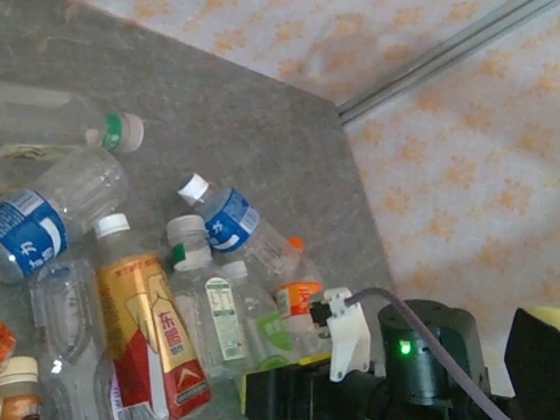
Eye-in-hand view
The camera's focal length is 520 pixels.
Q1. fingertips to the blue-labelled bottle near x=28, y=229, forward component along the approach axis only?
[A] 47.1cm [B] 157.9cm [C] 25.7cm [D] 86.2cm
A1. [C]

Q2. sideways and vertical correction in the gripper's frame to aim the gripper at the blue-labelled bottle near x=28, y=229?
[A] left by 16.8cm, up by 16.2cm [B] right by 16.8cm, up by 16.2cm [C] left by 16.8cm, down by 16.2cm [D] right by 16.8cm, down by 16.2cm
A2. [C]

